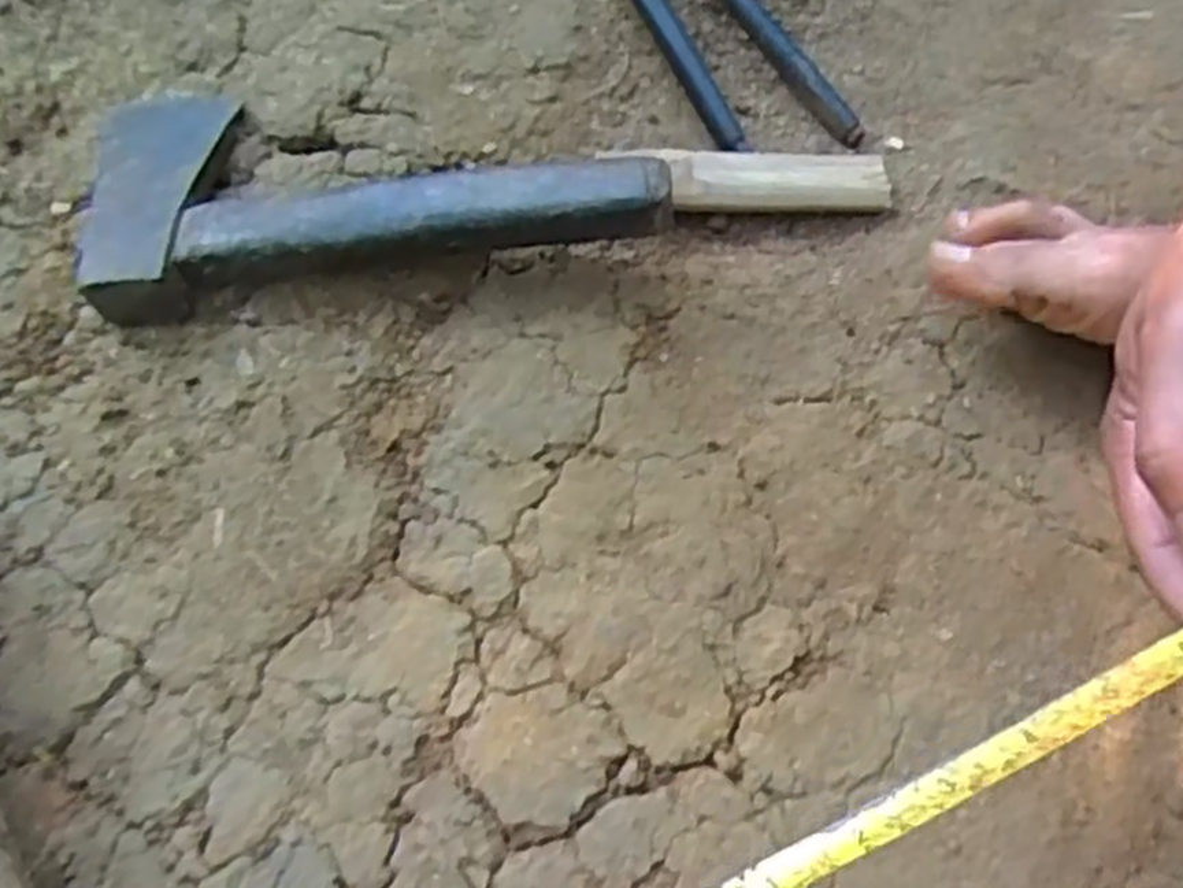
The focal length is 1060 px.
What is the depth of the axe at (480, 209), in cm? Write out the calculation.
Edges: (90, 204), (892, 204)
Real size ≈ 37.3 cm
Size in pixels = 892 − 90 = 802 px
Depth = focal length × real size ÷ size in pixels = 1060 × 37.3 ÷ 802 = 49.3 cm
